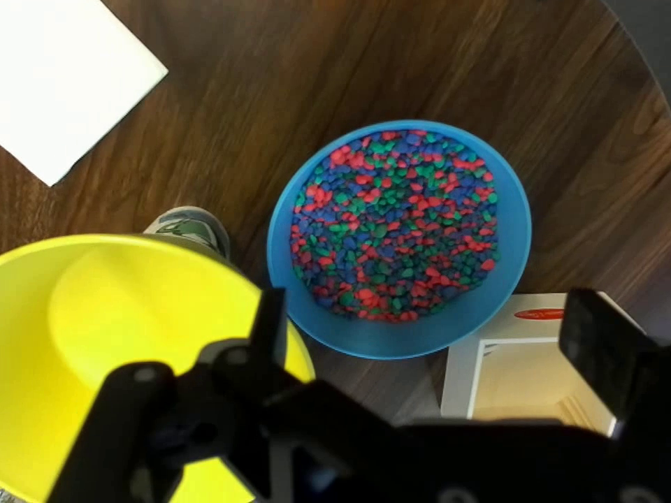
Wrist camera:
Comparing pixel (443, 128) and pixel (586, 163), the more distant object is pixel (586, 163).
The difference in camera distance, pixel (288, 77) minus pixel (157, 280), is 0.066m.
Comparing how far pixel (510, 253) and pixel (14, 264) are from the camera, the nearer is pixel (14, 264).
In camera coordinates, pixel (481, 212) has a depth of 0.360m.
